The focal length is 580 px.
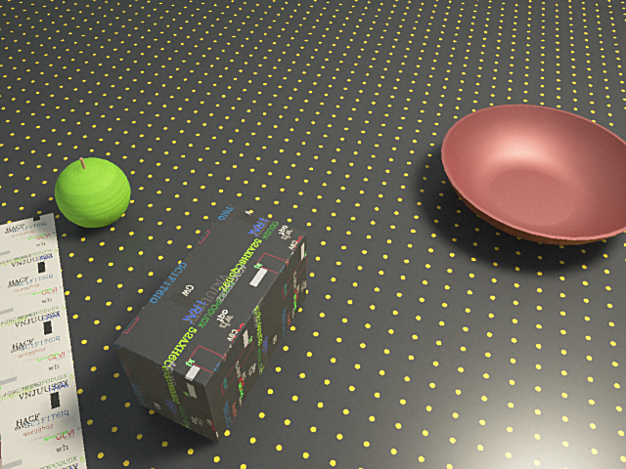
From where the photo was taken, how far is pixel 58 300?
1.496ft

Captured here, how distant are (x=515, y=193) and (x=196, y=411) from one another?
1.164ft

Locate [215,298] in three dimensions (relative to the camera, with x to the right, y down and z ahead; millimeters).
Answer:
(-61, 40, 363)

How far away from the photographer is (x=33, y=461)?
1.216 ft

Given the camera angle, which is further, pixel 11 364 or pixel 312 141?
pixel 312 141

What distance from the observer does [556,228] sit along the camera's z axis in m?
0.514

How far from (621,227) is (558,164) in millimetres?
111

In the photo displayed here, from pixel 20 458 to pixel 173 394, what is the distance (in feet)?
0.376

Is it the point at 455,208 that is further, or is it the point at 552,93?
the point at 552,93

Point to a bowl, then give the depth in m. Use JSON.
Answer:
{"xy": [539, 173], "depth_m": 0.564}

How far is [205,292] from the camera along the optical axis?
1.202ft

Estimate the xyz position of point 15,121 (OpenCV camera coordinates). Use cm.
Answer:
(-31.5, -12.0, 61.1)

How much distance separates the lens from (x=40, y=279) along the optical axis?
46.9 centimetres

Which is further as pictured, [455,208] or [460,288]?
[455,208]

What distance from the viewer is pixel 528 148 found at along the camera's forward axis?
22.73 inches

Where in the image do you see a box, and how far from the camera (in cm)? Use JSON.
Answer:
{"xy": [216, 321], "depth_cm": 35.2}

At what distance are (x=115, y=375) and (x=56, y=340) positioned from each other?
0.058 m

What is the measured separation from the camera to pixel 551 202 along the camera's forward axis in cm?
53.6

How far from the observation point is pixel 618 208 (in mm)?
510
